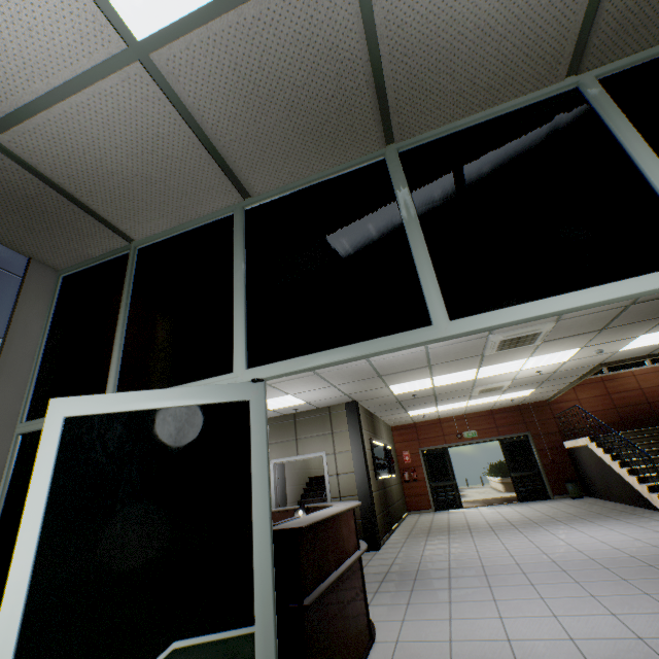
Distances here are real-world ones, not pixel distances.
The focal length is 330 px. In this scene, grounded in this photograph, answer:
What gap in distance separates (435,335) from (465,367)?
19.5 feet

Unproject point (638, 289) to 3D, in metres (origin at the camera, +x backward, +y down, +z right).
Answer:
(-1.33, -0.16, 1.25)

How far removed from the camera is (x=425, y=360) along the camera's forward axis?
20.3 feet

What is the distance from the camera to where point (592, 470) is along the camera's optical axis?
1030cm

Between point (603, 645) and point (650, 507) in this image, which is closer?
point (603, 645)

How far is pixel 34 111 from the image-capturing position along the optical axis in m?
1.65

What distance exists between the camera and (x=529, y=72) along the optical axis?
69.4 inches

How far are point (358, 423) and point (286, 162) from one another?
7.16 m

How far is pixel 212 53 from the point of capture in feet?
4.97

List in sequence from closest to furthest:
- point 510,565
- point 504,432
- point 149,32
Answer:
point 149,32 < point 510,565 < point 504,432

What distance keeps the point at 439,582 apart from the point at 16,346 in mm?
5591

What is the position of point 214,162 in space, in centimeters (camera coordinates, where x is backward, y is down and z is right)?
(-201, -102, -70)

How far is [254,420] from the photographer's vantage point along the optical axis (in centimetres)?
166

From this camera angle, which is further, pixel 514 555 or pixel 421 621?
pixel 514 555

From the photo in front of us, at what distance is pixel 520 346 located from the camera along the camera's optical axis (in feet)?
19.4

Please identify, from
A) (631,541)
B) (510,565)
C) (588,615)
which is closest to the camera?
(588,615)

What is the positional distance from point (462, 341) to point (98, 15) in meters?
5.43

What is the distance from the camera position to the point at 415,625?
3.44 meters

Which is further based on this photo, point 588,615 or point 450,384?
point 450,384

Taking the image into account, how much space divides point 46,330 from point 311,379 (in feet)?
14.4

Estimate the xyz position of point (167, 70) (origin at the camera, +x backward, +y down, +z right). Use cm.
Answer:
(-155, -122, -76)

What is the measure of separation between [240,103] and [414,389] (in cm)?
752

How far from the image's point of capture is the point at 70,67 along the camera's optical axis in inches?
59.0
